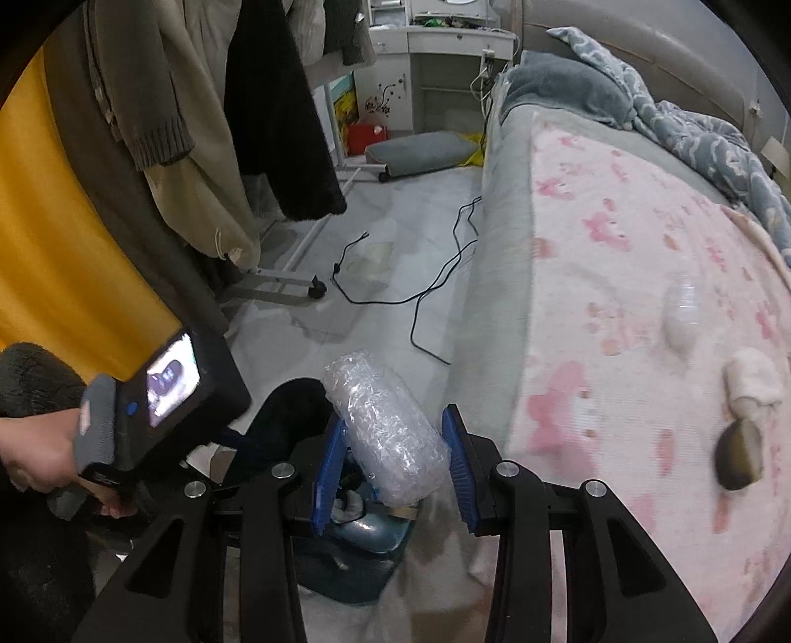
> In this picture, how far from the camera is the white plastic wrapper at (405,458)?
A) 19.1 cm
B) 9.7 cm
B)
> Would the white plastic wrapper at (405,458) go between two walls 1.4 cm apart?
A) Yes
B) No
B)
